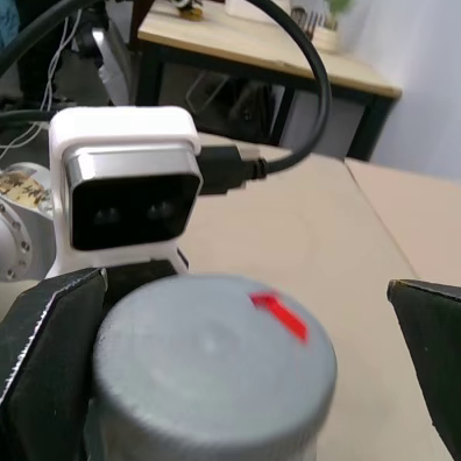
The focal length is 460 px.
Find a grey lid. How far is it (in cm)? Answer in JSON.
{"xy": [208, 385], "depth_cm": 8.4}
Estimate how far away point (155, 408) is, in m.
0.079
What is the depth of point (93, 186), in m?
0.133
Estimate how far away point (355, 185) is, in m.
0.636
